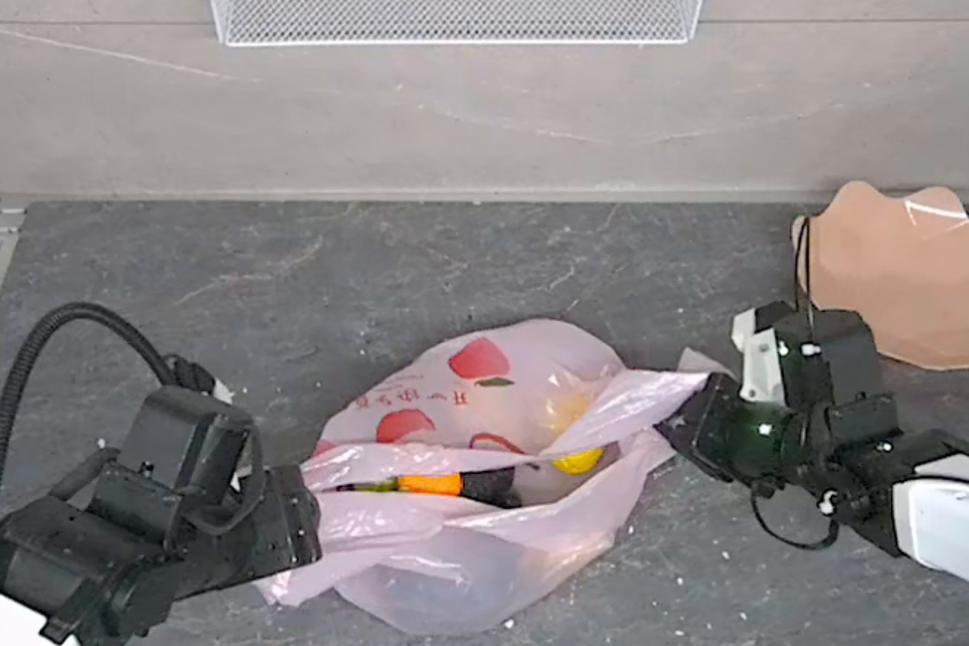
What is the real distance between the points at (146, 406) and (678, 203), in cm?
79.8
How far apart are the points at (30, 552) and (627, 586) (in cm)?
56.7
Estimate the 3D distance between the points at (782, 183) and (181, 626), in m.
0.819
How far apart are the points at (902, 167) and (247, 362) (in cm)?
77.2
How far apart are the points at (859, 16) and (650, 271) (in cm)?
33.3
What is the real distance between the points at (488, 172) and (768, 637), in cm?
58.4
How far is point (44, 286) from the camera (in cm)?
115.8
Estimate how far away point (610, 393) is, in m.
0.847
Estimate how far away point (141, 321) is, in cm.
112.1
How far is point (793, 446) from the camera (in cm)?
76.0
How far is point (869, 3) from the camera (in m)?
1.073
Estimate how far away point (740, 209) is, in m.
1.228
